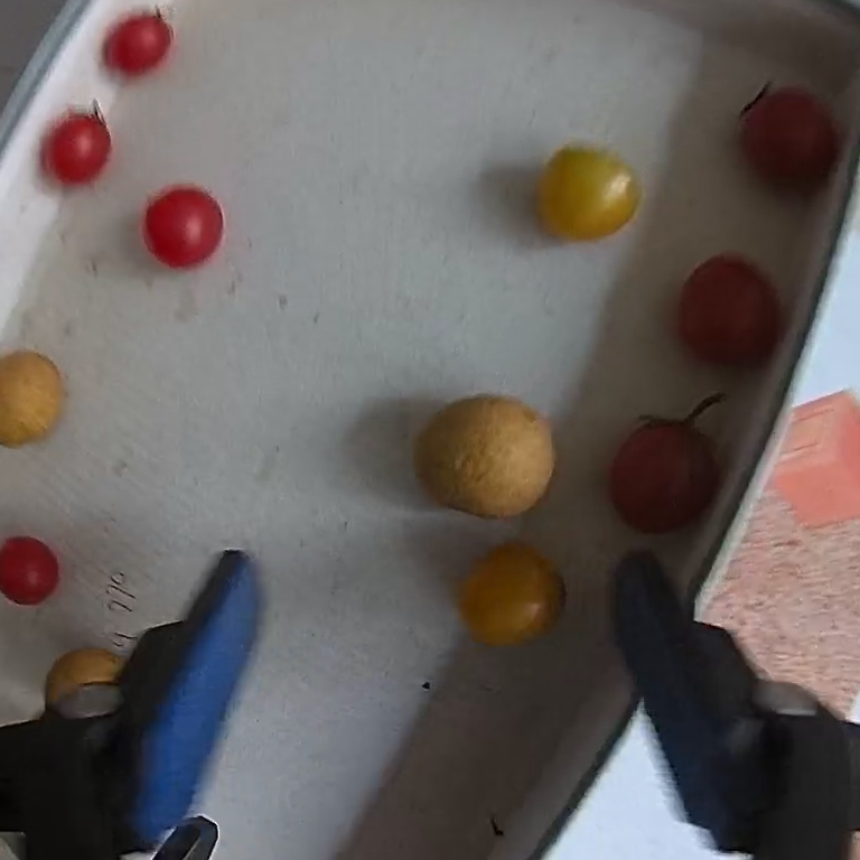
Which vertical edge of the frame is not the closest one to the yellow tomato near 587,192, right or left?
Left.
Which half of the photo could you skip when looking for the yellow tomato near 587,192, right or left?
Left.
